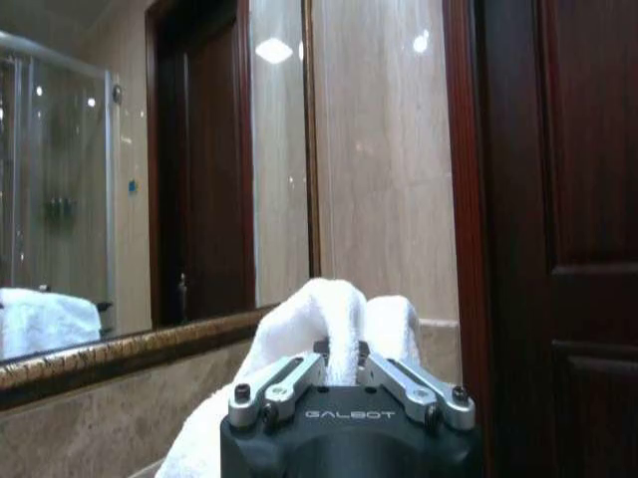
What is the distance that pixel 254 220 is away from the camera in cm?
123.7

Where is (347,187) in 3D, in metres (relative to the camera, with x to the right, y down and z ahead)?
(0.075, -0.132, 1.029)

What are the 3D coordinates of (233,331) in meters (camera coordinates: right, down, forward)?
(-0.191, 0.140, 0.689)

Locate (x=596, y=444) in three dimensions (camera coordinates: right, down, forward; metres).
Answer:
(0.630, 0.349, 0.747)

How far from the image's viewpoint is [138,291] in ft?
5.66

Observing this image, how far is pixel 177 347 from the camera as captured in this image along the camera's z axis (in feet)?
1.94

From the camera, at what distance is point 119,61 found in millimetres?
1898

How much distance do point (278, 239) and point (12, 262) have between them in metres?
1.92

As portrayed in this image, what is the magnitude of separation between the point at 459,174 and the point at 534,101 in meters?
0.24

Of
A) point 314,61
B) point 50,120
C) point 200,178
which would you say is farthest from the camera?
point 50,120

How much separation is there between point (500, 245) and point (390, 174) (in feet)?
1.08

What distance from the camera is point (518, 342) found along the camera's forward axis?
832mm

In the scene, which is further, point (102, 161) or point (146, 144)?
point (102, 161)

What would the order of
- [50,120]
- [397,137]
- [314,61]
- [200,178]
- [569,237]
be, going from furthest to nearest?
1. [50,120]
2. [200,178]
3. [314,61]
4. [397,137]
5. [569,237]

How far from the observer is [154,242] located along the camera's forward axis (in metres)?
1.62

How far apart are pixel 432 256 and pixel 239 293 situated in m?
0.85

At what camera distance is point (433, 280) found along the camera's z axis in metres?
0.86

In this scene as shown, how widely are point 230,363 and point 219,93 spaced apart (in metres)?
1.13

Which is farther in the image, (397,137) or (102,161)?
(102,161)

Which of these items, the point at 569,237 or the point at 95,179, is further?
the point at 95,179

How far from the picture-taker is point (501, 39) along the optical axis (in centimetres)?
86.2

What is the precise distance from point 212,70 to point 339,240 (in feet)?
3.23

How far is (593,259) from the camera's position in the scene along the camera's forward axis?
75.0cm
